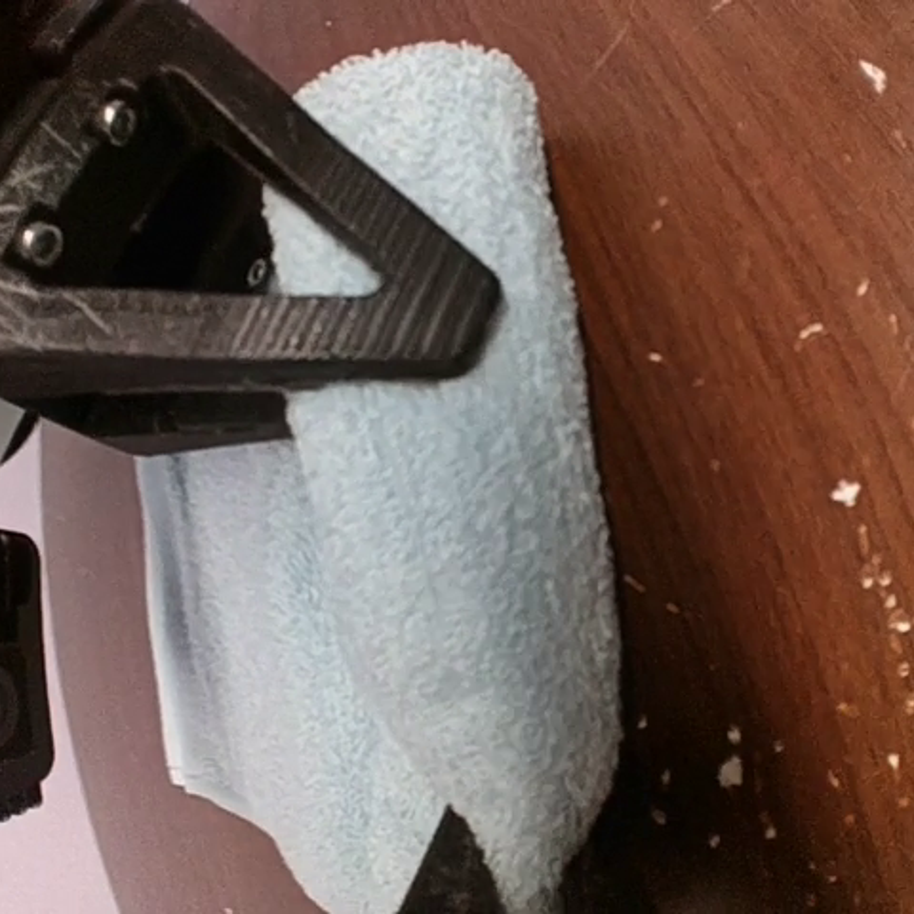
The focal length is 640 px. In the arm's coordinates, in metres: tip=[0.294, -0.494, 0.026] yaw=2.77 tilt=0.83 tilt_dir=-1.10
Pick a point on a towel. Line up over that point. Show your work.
Towel: pixel (381, 585)
Going straight down, the gripper lands at: (574, 786)
Offset right in the image ≈ -0.001 m
Offset up in the image ≈ 0.037 m
Image right, in the arm's axes = (cos(yaw), sin(yaw)) = (cos(2.77), sin(2.77)) = (-0.932, 0.363)
Image up, in the arm's axes = (-sin(yaw), cos(yaw)) = (-0.363, -0.932)
Move = offset right × image right + offset up × image up = -0.001 × (-0.932, 0.363) + 0.037 × (-0.363, -0.932) = (-0.012, -0.035) m
New position = tip + move = (0.294, -0.494) + (-0.012, -0.035) = (0.282, -0.529) m
Distance to move = √((-0.012)² + (-0.035)²) = 0.037 m
Lined up before the move (within 0.02 m)? 0.037 ≥ 0.02, so no
